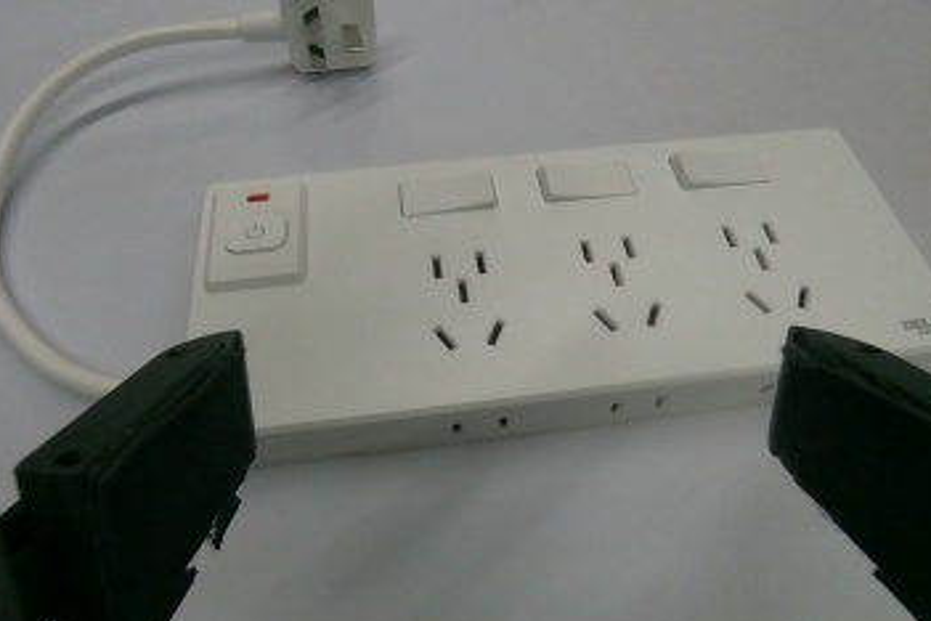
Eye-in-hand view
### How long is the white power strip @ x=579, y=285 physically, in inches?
8.4 inches

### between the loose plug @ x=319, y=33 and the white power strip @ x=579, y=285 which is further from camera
the loose plug

